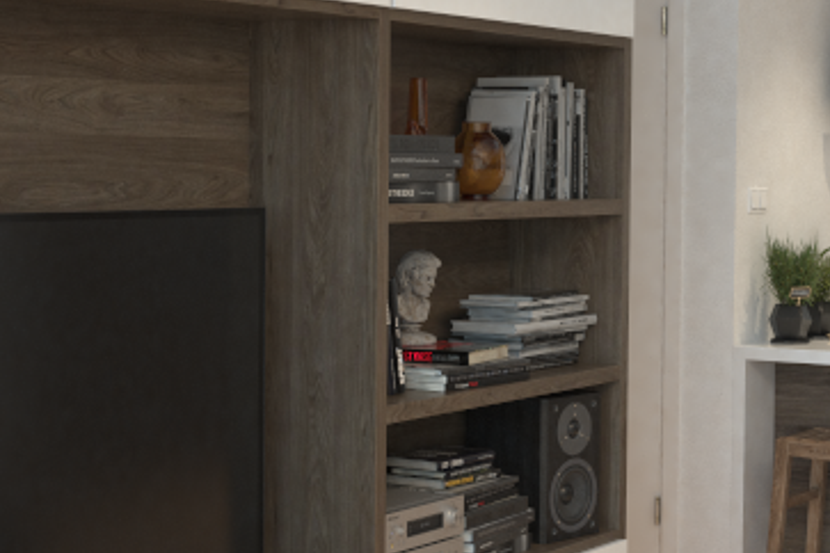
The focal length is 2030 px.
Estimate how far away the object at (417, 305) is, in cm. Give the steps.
Opposite edges: (419, 250), (413, 346)
Actual size ≈ 21.0 cm
Size in the image = √((419 − 413)² + (346 − 250)²) = 96 px
Depth = focal length × actual size ÷ size in the image = 2030 × 21.0 ÷ 96 = 444.1 cm
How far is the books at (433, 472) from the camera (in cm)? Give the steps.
Opposite edges: (388, 478), (496, 467)
Actual size ≈ 24.0 cm
Size in the image = √((496 − 388)² + (478 − 467)²) = 109 px
Depth = focal length × actual size ÷ size in the image = 2030 × 24.0 ÷ 109 = 447.0 cm
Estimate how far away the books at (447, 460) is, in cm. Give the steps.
Opposite edges: (386, 462), (493, 462)
Actual size ≈ 23.8 cm
Size in the image = 493 − 386 = 107 px
Depth = focal length × actual size ÷ size in the image = 2030 × 23.8 ÷ 107 = 451.5 cm
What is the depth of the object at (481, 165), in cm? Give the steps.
Opposite edges: (481, 122), (482, 199)
Actual size ≈ 17.0 cm
Size in the image = √((482 − 481)² + (199 − 122)²) = 77 px
Depth = focal length × actual size ÷ size in the image = 2030 × 17.0 ÷ 77 = 448.2 cm
